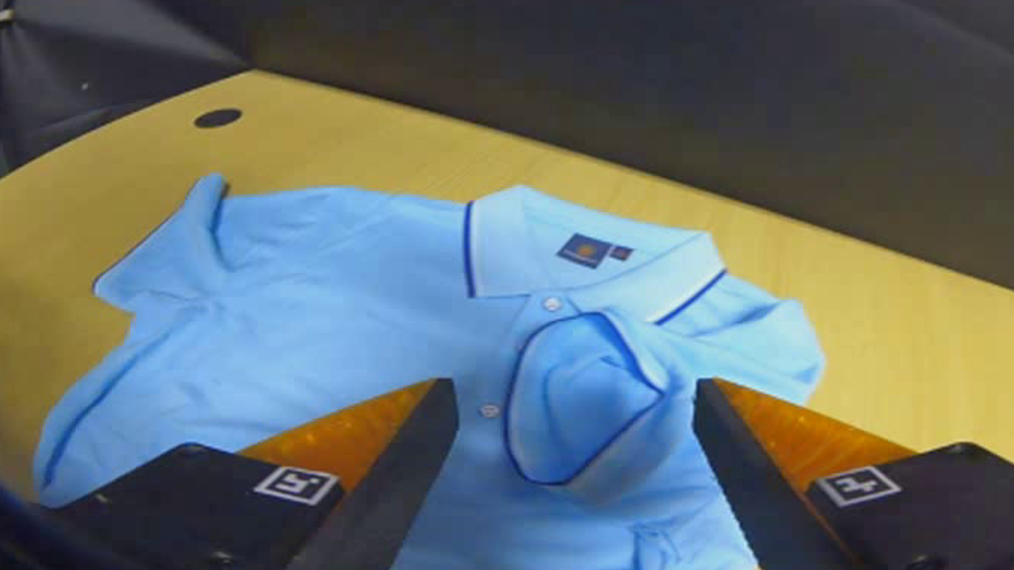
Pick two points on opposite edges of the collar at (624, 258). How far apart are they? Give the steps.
Physical size ≈ 18.1 cm
Endpoints: (464, 236), (724, 273)
Apparent size = sqrt((724 - 464)^2 + (273 - 236)^2) = 263 px
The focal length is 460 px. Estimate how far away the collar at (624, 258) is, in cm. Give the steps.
Depth = focal length * physical size / apparent size = 460 * 18.1 / 263 = 31.7 cm
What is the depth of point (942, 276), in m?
0.38
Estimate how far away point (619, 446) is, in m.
0.20
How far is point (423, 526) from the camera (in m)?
0.15
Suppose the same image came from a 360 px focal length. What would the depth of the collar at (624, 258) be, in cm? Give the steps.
Depth = focal length * physical size / apparent size = 360 * 18.1 / 263 = 24.8 cm
